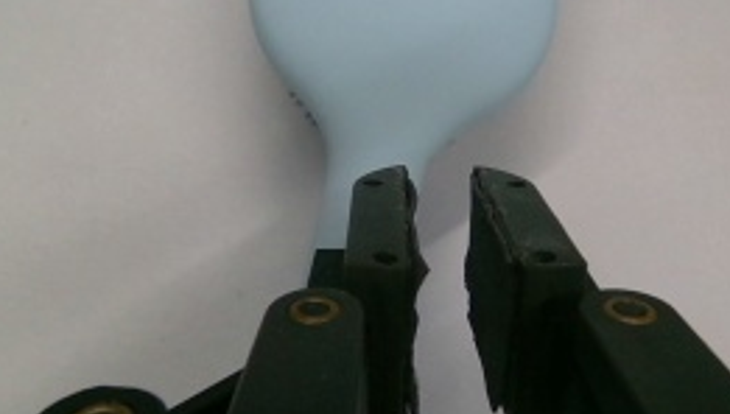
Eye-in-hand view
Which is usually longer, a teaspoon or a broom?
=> A broom
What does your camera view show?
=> It shows a black two-fingered gripper over a pale surface, with a smooth light blue object that narrows toward a dark part behind the left finger.
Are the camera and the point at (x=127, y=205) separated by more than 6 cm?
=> Yes
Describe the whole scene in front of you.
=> Two black gripper fingers reach up from the bottom of the view, with a gap between them. A smooth light blue object, wide at the top and narrowing lower down, lies on a plain whitish surface. Soft shadows fall on the surface around it.
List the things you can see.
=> Gripper fingers, a light blue object, a pale surface
